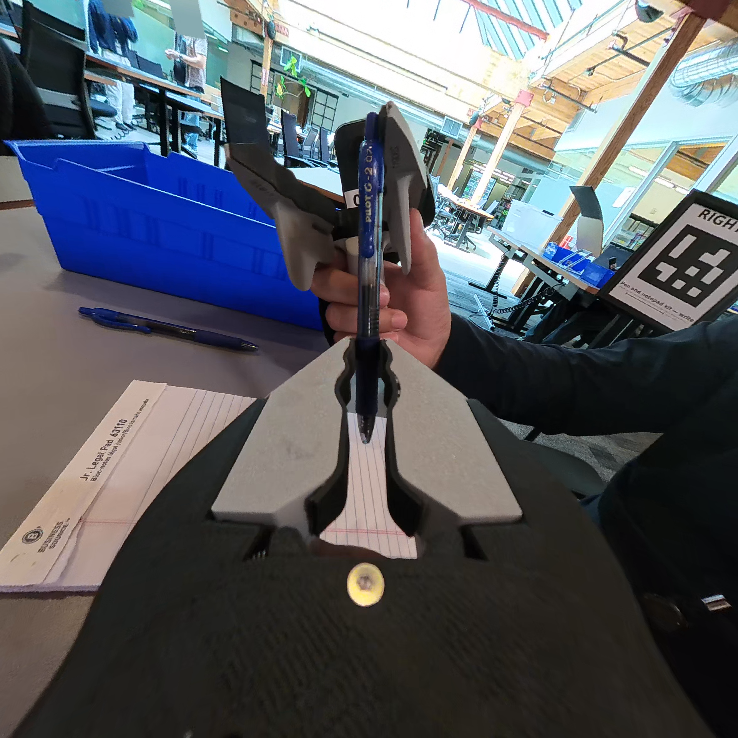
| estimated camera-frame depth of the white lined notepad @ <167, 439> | 19.4cm |
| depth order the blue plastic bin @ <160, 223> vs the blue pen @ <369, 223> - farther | The blue plastic bin |
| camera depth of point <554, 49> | 454.5cm |
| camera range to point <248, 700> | 3.9cm |
